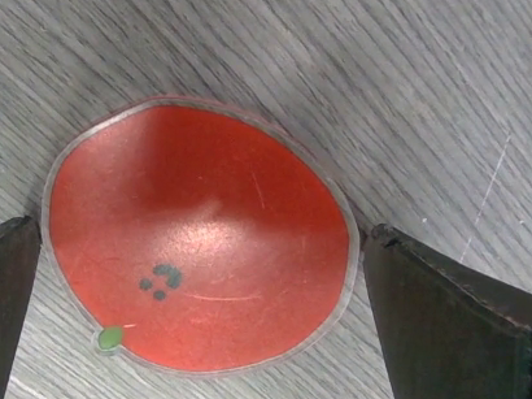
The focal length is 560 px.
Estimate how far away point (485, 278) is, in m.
0.103
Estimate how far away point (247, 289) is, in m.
0.154
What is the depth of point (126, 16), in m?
0.127
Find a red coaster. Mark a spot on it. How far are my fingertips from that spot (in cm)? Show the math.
Where the fingertips would meet: at (197, 233), depth ~ 14.9 cm
Red coaster: at (201, 239), depth ~ 14.7 cm
Forward = object depth - fingertip depth = 14.7 - 14.9 = -0.2 cm
Right of the fingertips ~ 0.1 cm
Down from the fingertips ~ 0.1 cm
Straight-line distance = sqrt(forward**2 + right**2 + down**2) = sqrt((-0.2)**2 + 0.1**2 + 0.1**2) = 0.2 cm
